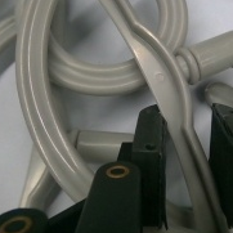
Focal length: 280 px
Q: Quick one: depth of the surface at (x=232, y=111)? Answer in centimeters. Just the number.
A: 8.5
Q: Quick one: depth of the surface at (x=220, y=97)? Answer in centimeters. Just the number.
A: 11.2
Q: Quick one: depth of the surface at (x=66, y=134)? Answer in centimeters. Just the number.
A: 8.9
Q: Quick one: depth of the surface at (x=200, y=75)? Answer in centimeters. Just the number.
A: 9.4
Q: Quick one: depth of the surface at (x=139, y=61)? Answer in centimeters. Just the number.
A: 9.5
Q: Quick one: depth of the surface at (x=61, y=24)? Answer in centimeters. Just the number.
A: 11.4
